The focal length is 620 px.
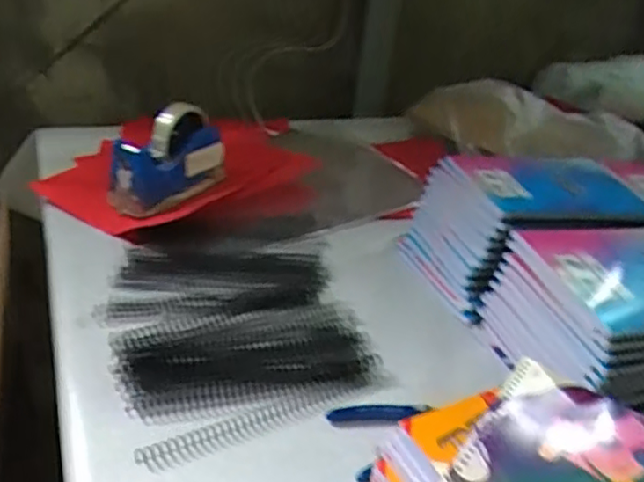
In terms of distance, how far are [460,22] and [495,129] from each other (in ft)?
0.997

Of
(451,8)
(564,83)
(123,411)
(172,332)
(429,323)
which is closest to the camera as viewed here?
(123,411)

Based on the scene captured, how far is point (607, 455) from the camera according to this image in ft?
1.397

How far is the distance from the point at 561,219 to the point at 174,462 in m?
0.443

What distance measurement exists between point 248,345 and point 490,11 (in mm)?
872

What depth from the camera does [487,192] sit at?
66.6cm

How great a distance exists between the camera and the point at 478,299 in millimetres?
655

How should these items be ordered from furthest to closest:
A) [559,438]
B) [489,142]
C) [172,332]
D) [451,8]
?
1. [451,8]
2. [489,142]
3. [172,332]
4. [559,438]

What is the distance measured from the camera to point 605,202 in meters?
0.689

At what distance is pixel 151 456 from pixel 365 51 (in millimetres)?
919

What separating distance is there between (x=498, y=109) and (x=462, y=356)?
489 millimetres

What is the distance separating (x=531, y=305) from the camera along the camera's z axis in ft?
1.940

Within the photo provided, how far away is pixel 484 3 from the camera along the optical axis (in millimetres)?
1134

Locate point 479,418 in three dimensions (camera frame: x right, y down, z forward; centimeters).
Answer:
(11.3, 12.8, 44.7)

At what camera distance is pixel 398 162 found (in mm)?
1059

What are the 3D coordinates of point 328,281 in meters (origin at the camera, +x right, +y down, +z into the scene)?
(0.007, 0.045, 0.685)

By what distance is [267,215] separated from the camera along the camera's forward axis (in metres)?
0.770

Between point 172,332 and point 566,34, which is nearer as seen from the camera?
point 172,332

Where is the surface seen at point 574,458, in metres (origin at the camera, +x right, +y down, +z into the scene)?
(0.171, 0.147, 0.421)

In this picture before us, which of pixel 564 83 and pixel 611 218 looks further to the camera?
pixel 564 83

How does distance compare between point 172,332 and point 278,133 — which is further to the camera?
point 278,133

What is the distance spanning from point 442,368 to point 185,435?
0.247 meters

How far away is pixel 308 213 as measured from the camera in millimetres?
781
